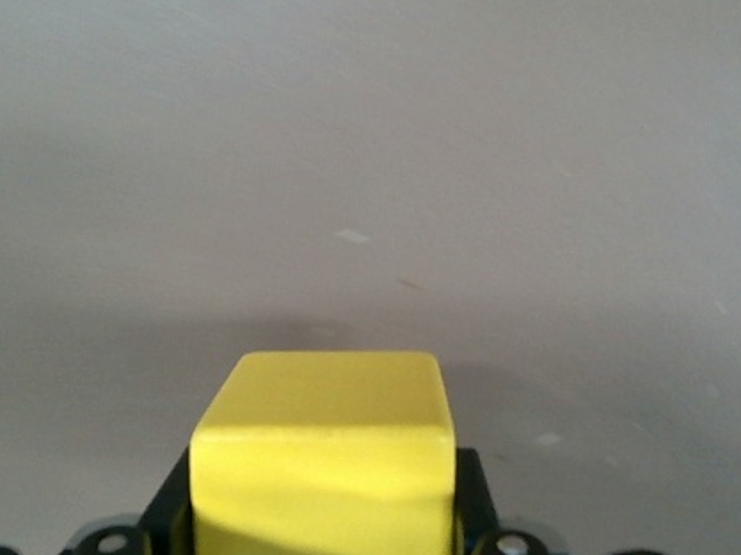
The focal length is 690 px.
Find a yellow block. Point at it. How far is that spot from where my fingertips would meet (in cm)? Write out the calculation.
Where the fingertips would meet: at (335, 486), depth ≈ 16.4 cm
Yellow block: at (324, 450), depth ≈ 12.9 cm
Ahead = object depth - fingertip depth = 12.9 - 16.4 = -3.5 cm
Right of the fingertips ≈ 0.0 cm
Down from the fingertips ≈ -1.9 cm
Total distance = √(ahead² + right² + down²) = √((-3.5)² + 0.0² + (-1.9)²) = 4.0 cm
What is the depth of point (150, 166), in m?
0.212
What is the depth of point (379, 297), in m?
0.215
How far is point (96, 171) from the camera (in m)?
0.212
